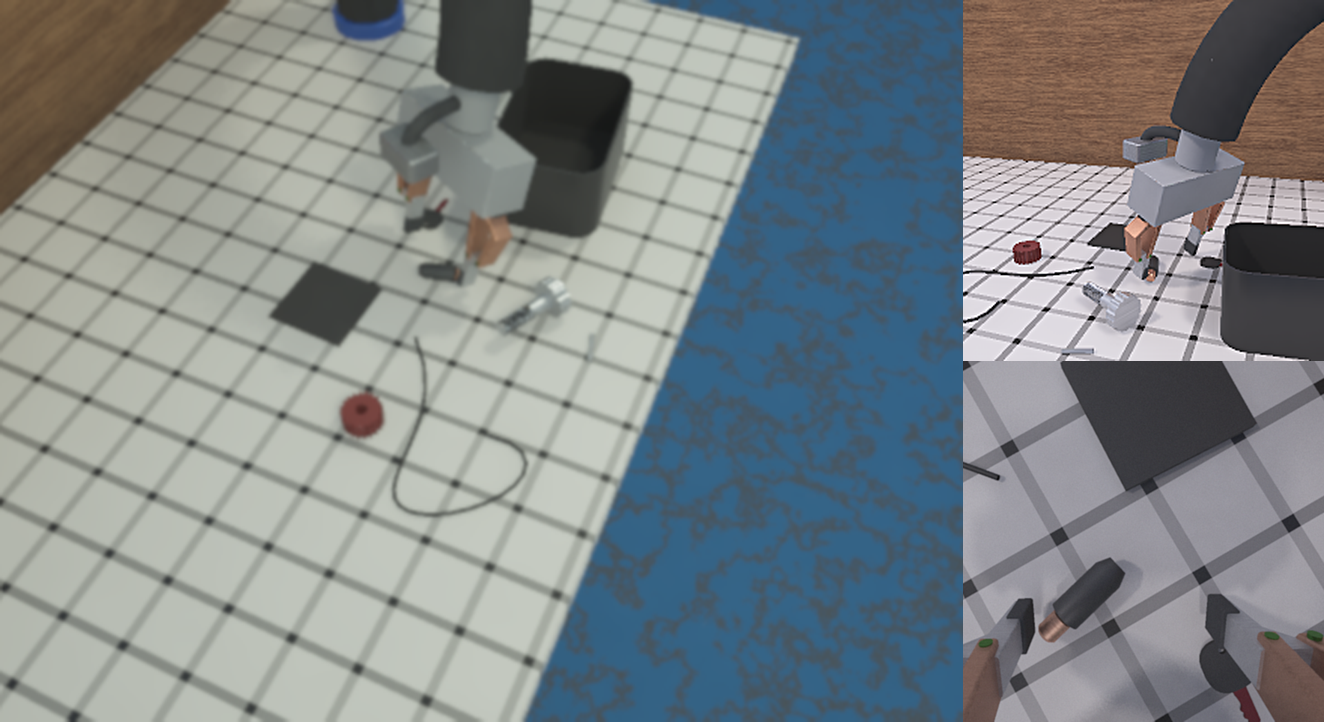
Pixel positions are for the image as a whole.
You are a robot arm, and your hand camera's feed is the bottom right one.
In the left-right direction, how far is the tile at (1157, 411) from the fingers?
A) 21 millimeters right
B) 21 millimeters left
A)

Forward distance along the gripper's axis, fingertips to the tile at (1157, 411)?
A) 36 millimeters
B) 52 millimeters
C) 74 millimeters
A)

